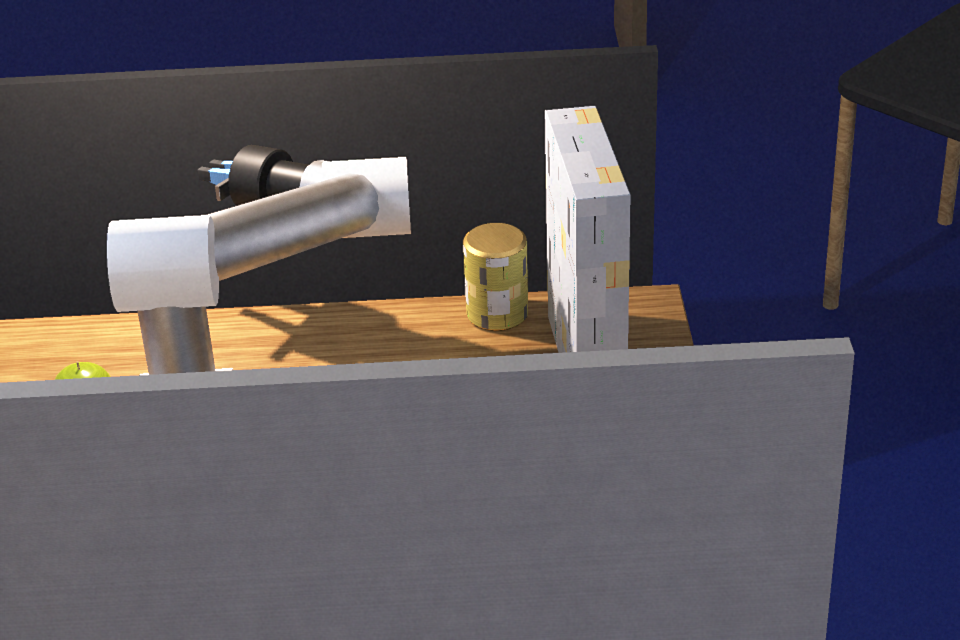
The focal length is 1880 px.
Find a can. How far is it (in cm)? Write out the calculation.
Position in the image: (496, 276)
Opposite edges: (494, 223), (497, 330)
Span in the image = √((497 - 494)² + (330 - 223)²) = 107 px
Physical span ≈ 12.6 cm
Distance = focal length × physical span / span in the image = 1880 × 12.6 / 107 = 221.4 cm
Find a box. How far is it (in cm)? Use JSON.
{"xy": [586, 234], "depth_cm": 195.8}
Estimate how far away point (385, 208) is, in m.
2.069
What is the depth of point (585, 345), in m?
2.039
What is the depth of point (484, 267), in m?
2.177
